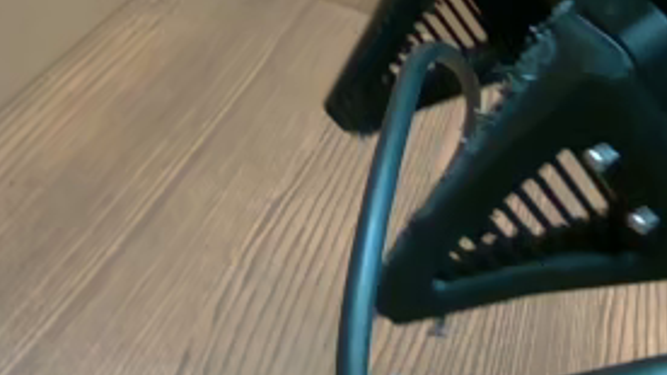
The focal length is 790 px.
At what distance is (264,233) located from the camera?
0.643m

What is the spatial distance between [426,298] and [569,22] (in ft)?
0.230

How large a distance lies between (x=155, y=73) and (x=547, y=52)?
65.6cm

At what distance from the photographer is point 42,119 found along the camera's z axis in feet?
2.284

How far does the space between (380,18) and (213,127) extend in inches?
19.82

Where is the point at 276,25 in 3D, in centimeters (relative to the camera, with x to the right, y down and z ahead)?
(-6.2, -18.0, 86.9)

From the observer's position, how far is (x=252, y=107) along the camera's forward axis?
2.477ft

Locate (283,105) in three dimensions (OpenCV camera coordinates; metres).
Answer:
(-0.048, -0.081, 0.766)

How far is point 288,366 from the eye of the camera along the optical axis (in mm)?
556

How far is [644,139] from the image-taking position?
15.2 centimetres

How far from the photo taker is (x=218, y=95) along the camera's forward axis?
76.2cm

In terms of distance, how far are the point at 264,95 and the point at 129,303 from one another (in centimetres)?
27.7

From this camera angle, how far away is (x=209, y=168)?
0.687 metres

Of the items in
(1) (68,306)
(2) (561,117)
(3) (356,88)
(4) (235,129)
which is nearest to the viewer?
(2) (561,117)

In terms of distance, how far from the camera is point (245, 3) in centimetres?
89.1

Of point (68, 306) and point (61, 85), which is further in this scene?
point (61, 85)

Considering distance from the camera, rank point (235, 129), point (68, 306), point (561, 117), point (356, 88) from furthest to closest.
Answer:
point (235, 129), point (68, 306), point (356, 88), point (561, 117)

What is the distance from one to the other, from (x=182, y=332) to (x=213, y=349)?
2.6 cm

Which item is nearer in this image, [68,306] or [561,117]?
[561,117]

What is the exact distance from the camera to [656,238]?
168 millimetres

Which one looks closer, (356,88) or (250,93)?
(356,88)

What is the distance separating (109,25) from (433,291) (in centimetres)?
70.9

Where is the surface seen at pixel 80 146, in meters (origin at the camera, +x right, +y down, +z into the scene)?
(-0.216, -0.036, 0.681)
